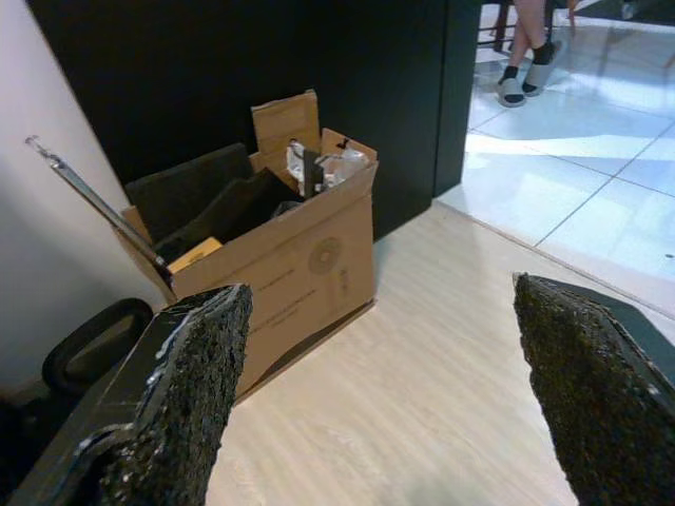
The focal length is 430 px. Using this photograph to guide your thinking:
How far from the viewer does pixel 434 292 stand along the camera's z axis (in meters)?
1.056

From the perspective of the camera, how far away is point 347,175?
773 millimetres

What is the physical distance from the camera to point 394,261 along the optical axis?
1146mm

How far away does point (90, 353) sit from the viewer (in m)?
0.800

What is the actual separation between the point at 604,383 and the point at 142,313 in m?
0.900

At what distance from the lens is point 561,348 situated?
81 millimetres

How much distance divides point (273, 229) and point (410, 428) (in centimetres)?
45.7

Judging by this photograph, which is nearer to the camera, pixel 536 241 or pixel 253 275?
pixel 253 275

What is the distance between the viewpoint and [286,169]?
0.863 m

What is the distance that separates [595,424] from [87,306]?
99.4 centimetres

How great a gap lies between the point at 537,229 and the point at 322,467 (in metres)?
0.858

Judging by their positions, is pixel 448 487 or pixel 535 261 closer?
pixel 448 487

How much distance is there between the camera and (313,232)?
0.778 meters

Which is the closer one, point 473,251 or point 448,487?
point 448,487

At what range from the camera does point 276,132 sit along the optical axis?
32.36 inches

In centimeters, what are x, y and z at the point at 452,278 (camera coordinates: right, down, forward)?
(28.2, 7.0, 108.5)

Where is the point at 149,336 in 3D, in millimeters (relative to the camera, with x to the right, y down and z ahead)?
(-33, 15, 75)

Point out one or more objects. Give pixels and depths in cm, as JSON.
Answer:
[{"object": "thin metal rod", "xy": [95, 206], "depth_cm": 64.8}]
